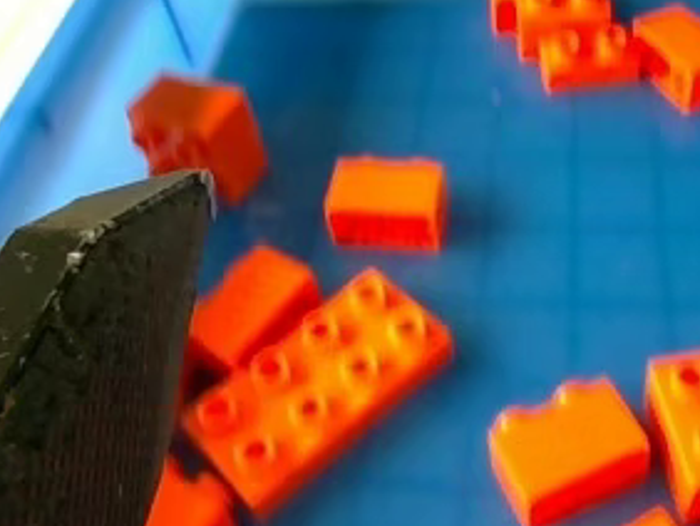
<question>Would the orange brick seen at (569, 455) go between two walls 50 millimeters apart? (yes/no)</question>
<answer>Yes.</answer>
